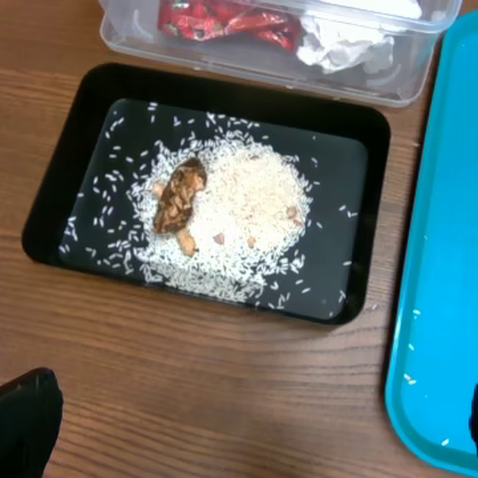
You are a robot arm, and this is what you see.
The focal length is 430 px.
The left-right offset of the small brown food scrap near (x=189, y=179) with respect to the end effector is 7 cm left.
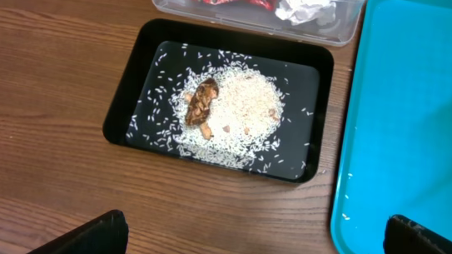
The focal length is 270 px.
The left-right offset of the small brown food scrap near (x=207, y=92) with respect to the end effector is 7 cm left.
